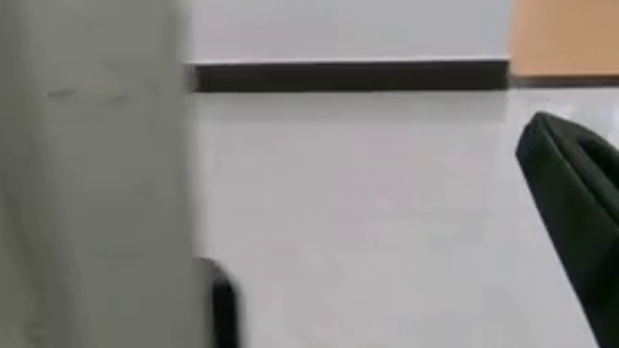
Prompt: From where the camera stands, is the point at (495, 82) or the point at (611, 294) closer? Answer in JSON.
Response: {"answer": "point at (611, 294)"}

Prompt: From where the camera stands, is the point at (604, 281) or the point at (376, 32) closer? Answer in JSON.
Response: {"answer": "point at (604, 281)"}

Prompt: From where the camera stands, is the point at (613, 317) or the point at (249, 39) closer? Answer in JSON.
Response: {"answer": "point at (613, 317)"}

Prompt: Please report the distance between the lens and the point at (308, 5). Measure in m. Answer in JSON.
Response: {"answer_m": 1.70}

